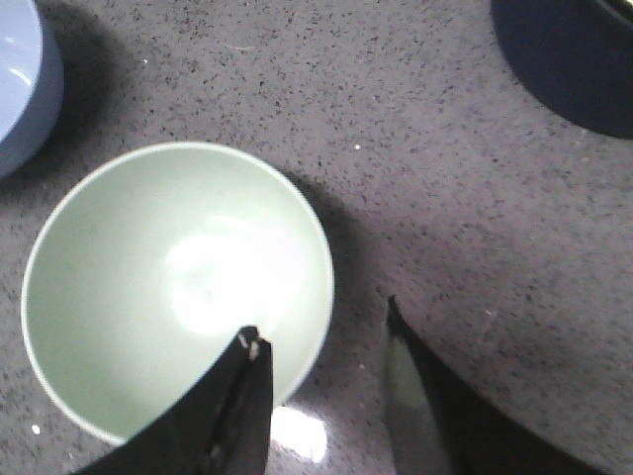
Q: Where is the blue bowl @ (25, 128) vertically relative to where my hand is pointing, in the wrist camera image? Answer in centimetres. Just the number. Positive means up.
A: 3.4
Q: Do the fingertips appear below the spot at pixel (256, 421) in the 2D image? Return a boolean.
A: false
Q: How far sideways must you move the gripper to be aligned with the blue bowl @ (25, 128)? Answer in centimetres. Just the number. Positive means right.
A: -13.7
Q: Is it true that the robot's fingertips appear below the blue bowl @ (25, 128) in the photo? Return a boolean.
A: true
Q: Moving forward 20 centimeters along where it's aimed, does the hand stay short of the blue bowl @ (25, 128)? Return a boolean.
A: false
